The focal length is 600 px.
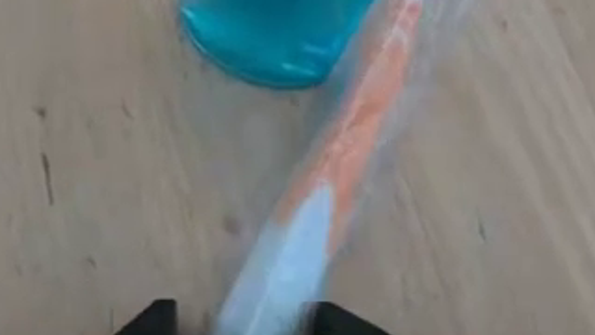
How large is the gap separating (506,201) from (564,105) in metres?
0.02

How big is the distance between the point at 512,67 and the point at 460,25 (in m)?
0.01

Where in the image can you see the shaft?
(255, 304)

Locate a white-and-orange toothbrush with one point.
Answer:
[302, 239]

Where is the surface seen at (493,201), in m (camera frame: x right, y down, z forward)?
(0.028, 0.005, 0.096)

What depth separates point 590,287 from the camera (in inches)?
3.78

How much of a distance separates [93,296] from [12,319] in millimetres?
11

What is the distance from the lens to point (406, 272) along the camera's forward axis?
0.09 meters

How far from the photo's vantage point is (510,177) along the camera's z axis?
0.10 meters

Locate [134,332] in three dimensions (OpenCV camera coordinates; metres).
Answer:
(-0.020, 0.020, 0.070)

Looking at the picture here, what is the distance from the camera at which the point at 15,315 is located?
6.9 centimetres

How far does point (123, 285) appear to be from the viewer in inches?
2.98

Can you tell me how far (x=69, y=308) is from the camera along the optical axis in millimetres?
71

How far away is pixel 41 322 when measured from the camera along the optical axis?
0.07 m

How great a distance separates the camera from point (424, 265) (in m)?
0.09
